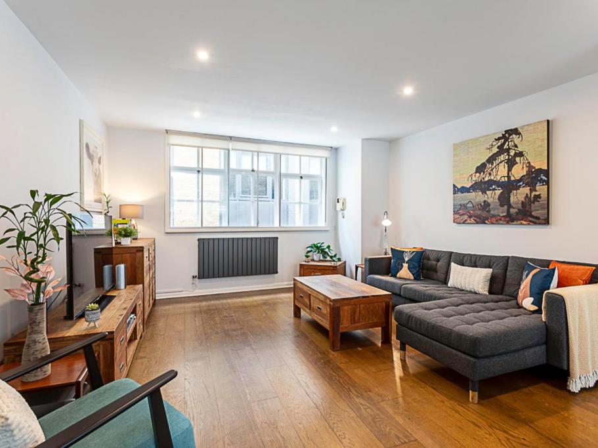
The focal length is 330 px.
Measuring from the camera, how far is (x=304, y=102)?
3.72 m

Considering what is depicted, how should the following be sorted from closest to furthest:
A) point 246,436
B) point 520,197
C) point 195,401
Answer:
point 246,436, point 195,401, point 520,197

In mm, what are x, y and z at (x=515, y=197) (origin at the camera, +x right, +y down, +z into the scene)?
(2389, -290, 3535)

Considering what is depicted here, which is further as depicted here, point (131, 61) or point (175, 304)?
point (175, 304)

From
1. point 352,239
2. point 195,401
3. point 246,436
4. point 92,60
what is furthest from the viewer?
point 352,239

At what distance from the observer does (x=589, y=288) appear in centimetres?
243

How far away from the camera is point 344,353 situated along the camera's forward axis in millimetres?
3002

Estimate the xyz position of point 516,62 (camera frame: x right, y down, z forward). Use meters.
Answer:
(1.83, -1.35, 2.68)

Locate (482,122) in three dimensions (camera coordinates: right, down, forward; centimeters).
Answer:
(227, -125, 397)

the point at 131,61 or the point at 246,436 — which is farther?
the point at 131,61

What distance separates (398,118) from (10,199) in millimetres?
3999

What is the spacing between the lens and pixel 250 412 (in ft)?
6.91

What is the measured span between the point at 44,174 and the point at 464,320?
135 inches

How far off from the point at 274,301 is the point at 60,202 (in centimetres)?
293

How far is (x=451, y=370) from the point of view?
265 centimetres

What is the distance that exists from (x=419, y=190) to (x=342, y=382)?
339 cm

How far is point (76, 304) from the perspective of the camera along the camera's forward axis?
2351 mm

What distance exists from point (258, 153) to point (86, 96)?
2596mm

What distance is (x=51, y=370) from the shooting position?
1.83m

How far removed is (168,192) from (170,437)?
4364mm

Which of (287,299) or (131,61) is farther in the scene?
(287,299)

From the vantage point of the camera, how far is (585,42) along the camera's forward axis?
93.1 inches

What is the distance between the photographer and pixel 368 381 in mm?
2475
